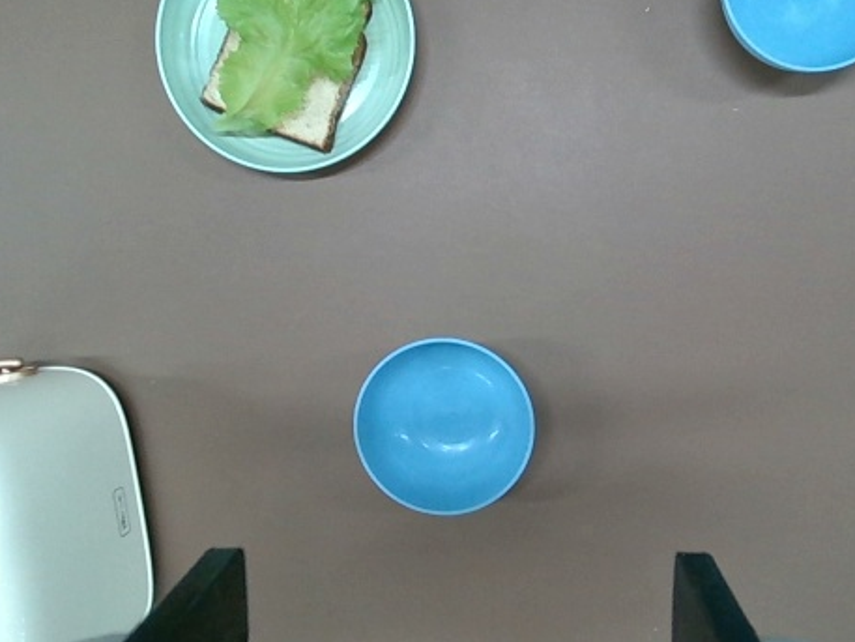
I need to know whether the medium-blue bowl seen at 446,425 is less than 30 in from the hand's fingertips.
yes
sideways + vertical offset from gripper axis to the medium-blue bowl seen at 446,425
left 1.6 in, then down 3.1 in
